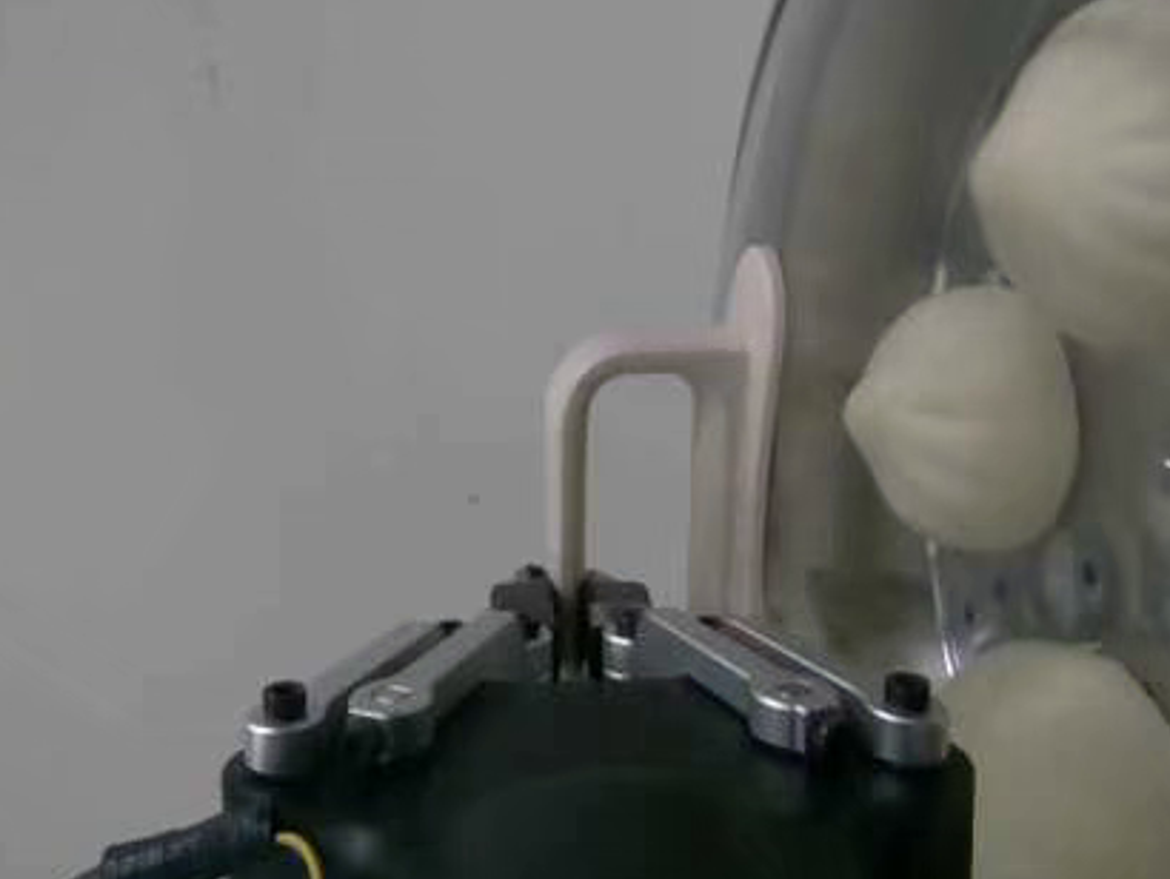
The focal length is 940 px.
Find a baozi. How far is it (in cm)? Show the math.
Pixel: (960, 412)
Edges: (911, 308), (1034, 534)
Size in the image = √((1034 − 911)² + (534 − 308)²) = 257 px
Real size ≈ 7.0 cm
Distance = focal length × real size ÷ size in the image = 940 × 7.0 ÷ 257 = 25.6 cm
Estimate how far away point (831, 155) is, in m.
0.281
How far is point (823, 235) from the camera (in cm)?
29.4
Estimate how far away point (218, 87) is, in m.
0.479
